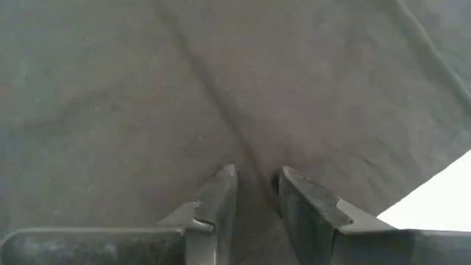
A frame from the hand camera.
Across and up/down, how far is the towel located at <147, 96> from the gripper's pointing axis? It's 54 mm to the left and 32 mm up.
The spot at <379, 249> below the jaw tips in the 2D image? Yes.
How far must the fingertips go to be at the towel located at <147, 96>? Something like 66 mm.
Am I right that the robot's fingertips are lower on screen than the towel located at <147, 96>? Yes.
